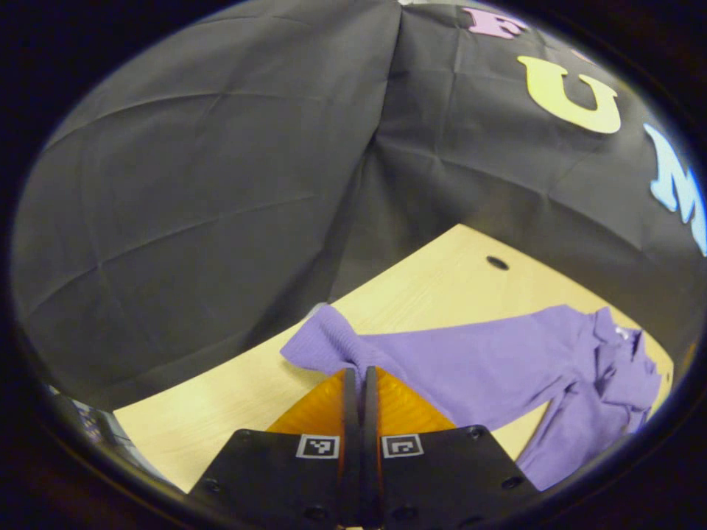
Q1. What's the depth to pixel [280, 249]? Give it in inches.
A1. 30.3 inches.

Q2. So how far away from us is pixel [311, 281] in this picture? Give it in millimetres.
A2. 972 millimetres.

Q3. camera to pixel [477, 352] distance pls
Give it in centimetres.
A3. 26.5 centimetres.

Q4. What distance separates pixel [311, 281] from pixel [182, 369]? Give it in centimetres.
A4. 67.2 centimetres.

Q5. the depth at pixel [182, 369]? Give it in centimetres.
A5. 58.8 centimetres.

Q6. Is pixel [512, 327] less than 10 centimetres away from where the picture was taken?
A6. No.

